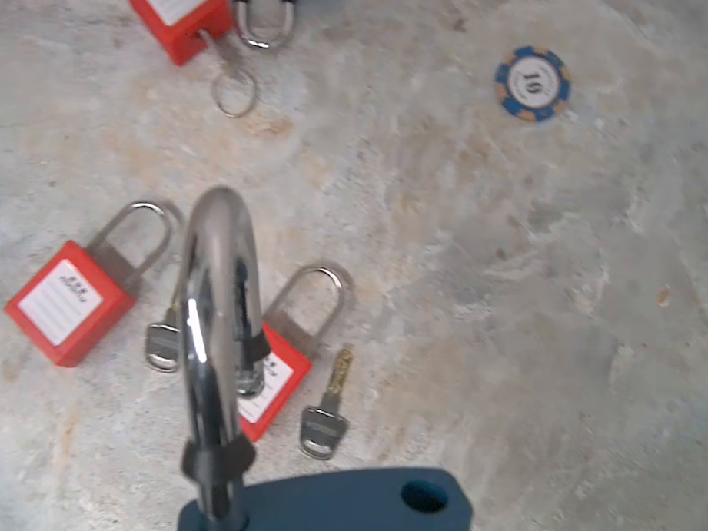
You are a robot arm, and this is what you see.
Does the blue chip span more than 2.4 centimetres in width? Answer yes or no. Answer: yes
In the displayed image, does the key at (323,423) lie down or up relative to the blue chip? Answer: down
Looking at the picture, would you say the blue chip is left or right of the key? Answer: right
